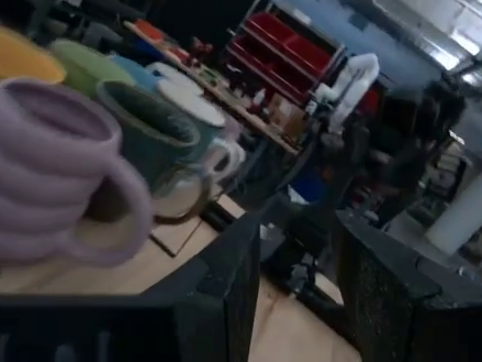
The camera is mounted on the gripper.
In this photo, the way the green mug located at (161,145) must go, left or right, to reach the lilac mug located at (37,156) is left.
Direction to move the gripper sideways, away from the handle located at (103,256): right.
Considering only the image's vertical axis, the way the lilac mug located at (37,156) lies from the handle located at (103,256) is up.
